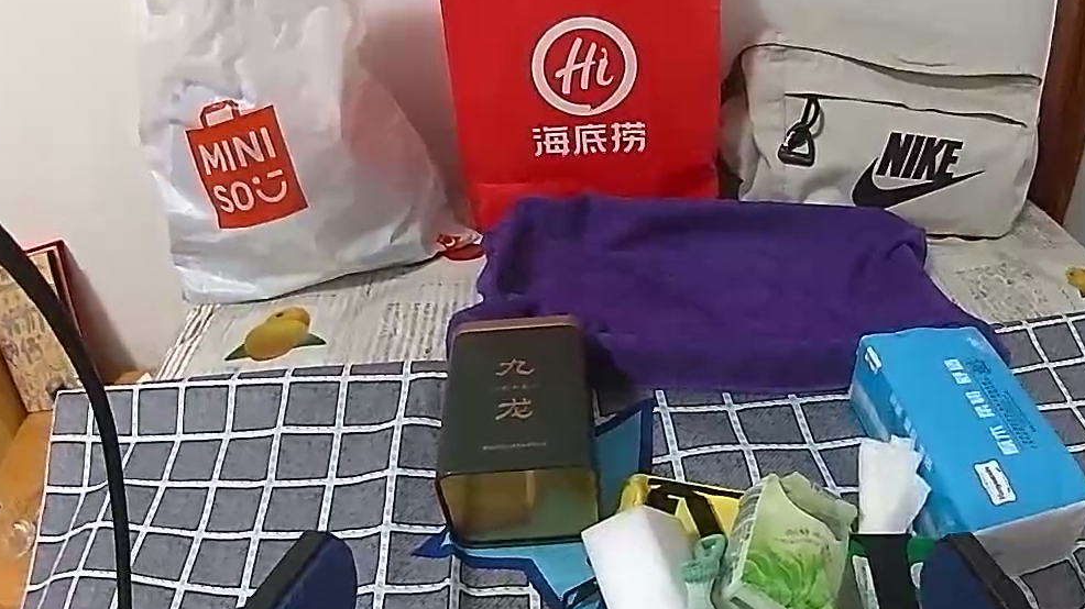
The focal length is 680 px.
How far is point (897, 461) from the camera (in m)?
0.326
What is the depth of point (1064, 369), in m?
0.445
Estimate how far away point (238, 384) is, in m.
0.408
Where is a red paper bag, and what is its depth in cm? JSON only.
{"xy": [581, 35], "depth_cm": 49.9}
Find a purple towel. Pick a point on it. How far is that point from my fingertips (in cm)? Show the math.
Where the fingertips would meet: at (638, 521), depth ≈ 13.1 cm
Purple towel: at (685, 292), depth ≈ 52.1 cm
Ahead = object depth - fingertip depth = 52.1 - 13.1 = 39.0 cm
Right of the fingertips ≈ 3.5 cm
Down from the fingertips ≈ -7.5 cm
Straight-line distance = √(ahead² + right² + down²) = √(39.0² + 3.5² + (-7.5)²) = 39.9 cm
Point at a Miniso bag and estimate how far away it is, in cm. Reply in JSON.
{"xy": [287, 164], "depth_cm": 43.9}
